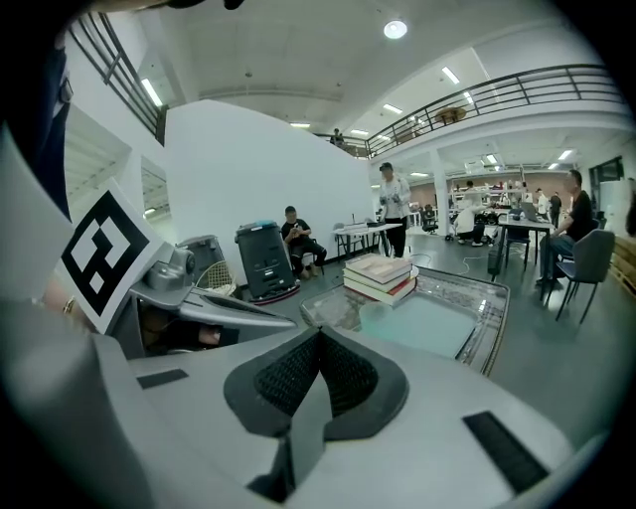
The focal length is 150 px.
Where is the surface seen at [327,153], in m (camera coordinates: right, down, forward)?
(0.177, -2.072, 2.740)

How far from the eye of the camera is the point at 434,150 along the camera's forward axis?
9.013 feet

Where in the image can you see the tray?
(430, 326)

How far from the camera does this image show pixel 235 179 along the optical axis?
2.064 metres

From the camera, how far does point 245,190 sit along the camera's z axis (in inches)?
85.01

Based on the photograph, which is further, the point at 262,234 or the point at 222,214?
the point at 222,214

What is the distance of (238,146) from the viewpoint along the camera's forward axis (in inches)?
78.45

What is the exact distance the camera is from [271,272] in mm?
1876

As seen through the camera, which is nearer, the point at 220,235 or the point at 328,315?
the point at 328,315

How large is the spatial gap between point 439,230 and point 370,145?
3.870m

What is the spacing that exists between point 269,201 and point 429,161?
15.873 ft

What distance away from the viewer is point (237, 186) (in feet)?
6.868

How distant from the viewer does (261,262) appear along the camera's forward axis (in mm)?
1809

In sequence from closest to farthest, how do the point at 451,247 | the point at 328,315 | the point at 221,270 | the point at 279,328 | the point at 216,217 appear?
the point at 279,328 → the point at 328,315 → the point at 221,270 → the point at 216,217 → the point at 451,247

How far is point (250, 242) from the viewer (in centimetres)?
172.6

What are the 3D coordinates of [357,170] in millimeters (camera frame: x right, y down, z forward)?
(899, -1972, 3196)

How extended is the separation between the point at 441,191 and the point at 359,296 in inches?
162.73

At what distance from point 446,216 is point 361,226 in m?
3.215
